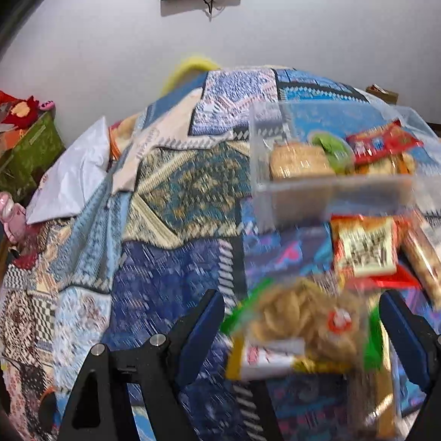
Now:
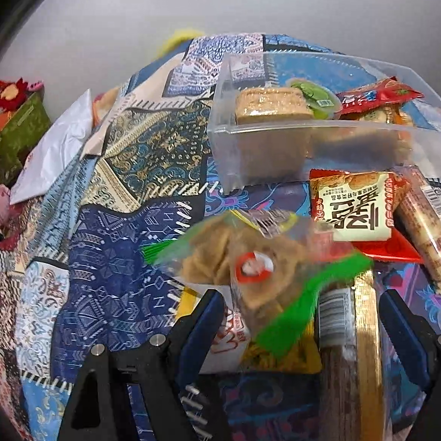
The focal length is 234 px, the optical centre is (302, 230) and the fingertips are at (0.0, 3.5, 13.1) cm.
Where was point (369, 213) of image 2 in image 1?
[379, 252]
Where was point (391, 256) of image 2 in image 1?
[397, 285]
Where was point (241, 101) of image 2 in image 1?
[275, 159]
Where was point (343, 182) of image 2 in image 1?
[358, 226]
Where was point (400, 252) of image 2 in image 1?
[403, 282]
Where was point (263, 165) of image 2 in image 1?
[293, 211]
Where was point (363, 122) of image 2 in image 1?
[373, 172]
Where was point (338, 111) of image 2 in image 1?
[352, 162]
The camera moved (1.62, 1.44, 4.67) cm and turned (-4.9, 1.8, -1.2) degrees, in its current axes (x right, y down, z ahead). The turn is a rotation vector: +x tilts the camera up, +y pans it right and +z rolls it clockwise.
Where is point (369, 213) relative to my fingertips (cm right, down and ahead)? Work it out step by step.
In image 1: (379, 252)
Lens distortion: too large to triangulate
Estimated depth: about 13.2 cm
Right of the camera = (x - centre x) * depth / focal length = (369 - 302) * 13.2 / 234 = 3.8 cm
Down from the camera = (y - centre y) * depth / focal length = (213 - 230) * 13.2 / 234 = -1.0 cm
Offset = (right, down, depth) - fingertips = (3.8, -1.0, 13.2) - (0.0, 3.5, 13.1) = (3.8, -4.5, 0.1) cm
Between the fingers? no
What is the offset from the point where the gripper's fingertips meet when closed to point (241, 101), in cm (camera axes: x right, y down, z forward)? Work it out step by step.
In image 1: (275, 159)
Lens distortion: too large to triangulate
Estimated depth: about 14.6 cm
Right of the camera: about -4.4 cm
Down from the camera: about -9.3 cm
Offset = (right, down, depth) - fingertips = (-4.4, -9.3, 14.6) - (0.0, 3.5, 13.1) = (-4.4, -12.8, 1.5) cm
Between the fingers? no
